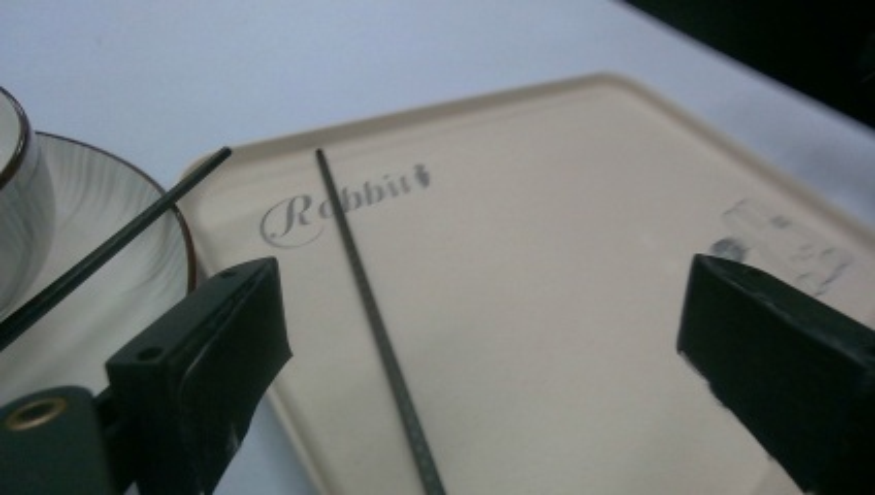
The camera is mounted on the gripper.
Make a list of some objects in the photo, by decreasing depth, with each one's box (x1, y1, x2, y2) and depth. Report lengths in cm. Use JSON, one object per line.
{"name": "beige tray", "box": [182, 76, 875, 495], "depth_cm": 23.1}
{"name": "white saucer", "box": [0, 134, 196, 404], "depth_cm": 17.6}
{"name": "thin black stick", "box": [316, 151, 446, 495], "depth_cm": 15.7}

